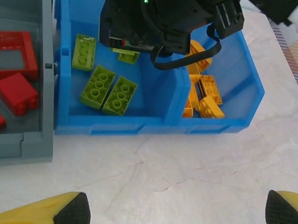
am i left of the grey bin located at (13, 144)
No.
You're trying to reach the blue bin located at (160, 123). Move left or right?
Left.
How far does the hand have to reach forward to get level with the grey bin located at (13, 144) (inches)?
~6.0 inches.
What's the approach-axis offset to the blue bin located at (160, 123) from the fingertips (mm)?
~245 millimeters.
